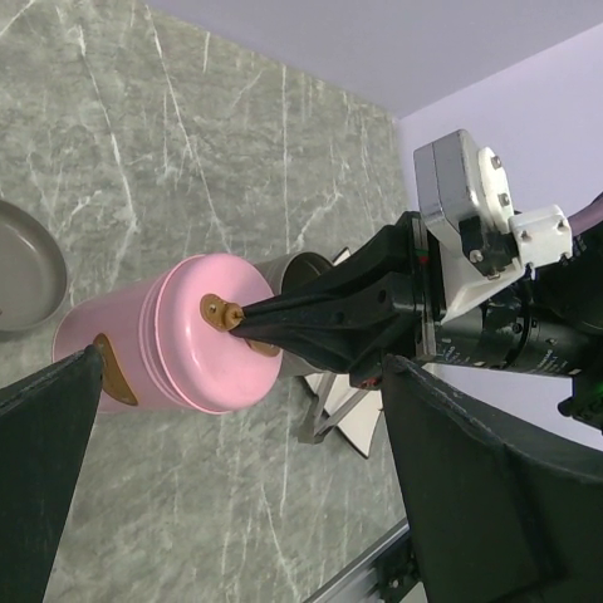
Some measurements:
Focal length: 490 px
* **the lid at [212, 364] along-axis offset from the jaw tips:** 0.08 meters
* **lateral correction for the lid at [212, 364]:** left
